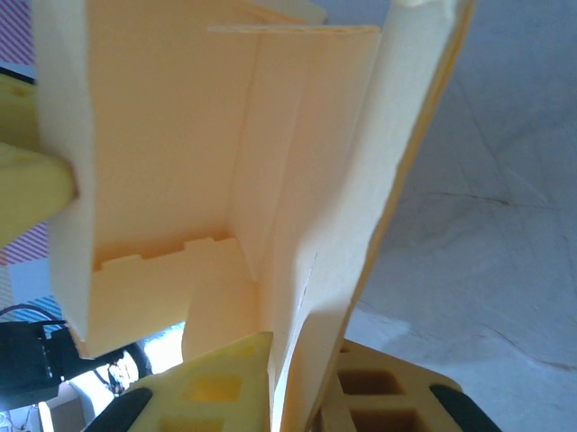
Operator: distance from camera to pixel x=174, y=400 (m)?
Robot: Roughly 0.061 m.
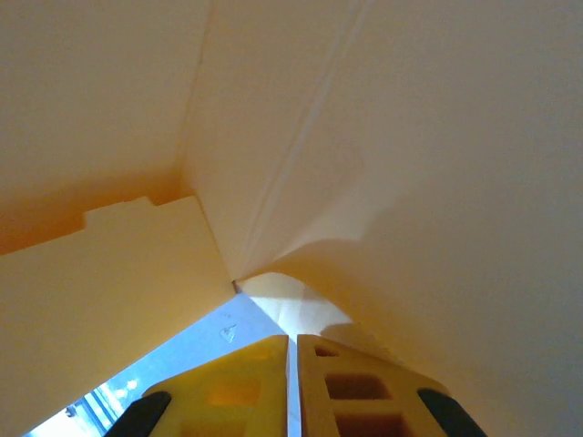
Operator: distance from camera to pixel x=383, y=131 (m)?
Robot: Roughly 0.075 m.
